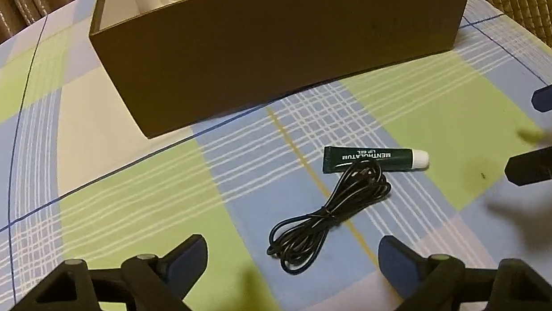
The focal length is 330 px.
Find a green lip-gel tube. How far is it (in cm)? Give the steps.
Pixel: (338, 158)
Edge pixels: (323, 159), (429, 159)
Size in pixels = 429 - 323 = 106 px
Real size: about 8.3 cm
Distance = focal length * real size / size in pixels = 330 * 8.3 / 106 = 25.8 cm
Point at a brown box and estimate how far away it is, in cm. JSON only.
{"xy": [283, 27], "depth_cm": 24.2}
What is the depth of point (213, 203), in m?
0.247
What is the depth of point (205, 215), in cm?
24.1
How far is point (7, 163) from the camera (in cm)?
27.8
